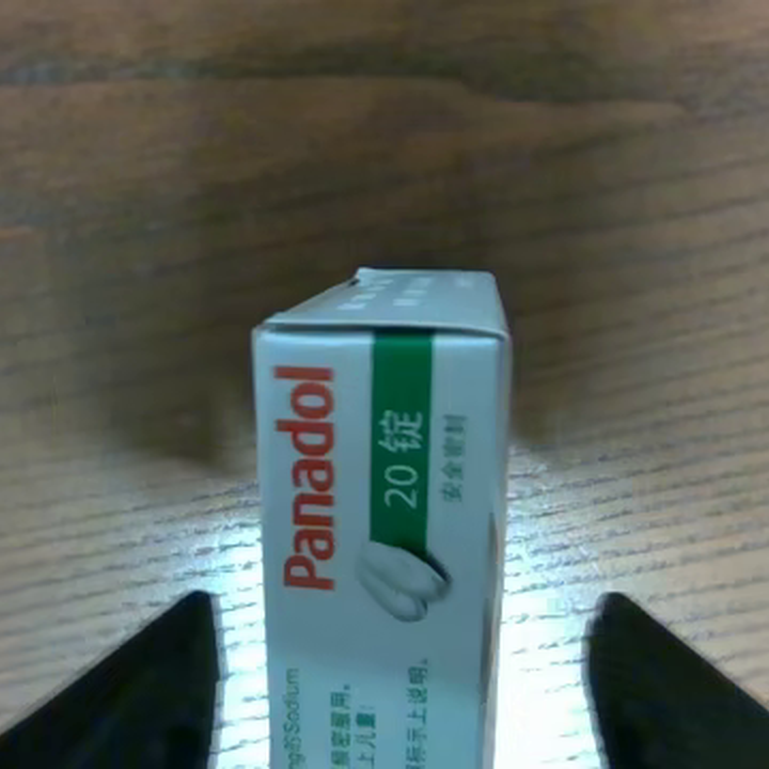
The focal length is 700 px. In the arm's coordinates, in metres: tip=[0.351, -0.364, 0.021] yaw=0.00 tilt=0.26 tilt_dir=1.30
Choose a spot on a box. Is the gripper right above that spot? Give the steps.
Box: at (385, 355)
Going straight down, the gripper lands at: (391, 631)
Gap right in the picture ≈ -0.003 m
Gap up in the picture ≈ 0.043 m
Picture right, in the arm's axes = (cos(yaw), sin(yaw)) = (cos(0.00), sin(0.00)) = (1.000, 0.000)
Picture up, in the arm's axes = (-sin(yaw), cos(yaw)) = (0.000, 1.000)
Move = gap right × picture right + gap up × picture up = -0.003 × (1.000, 0.000) + 0.043 × (0.000, 1.000) = (-0.003, 0.043) m
Goal = tip + move = (0.351, -0.364) + (-0.003, 0.043) = (0.348, -0.321) m
Length of the move = √((-0.003)² + 0.043²) = 0.043 m
Lined up (within 0.02 m)? 0.043 ≥ 0.02, so no
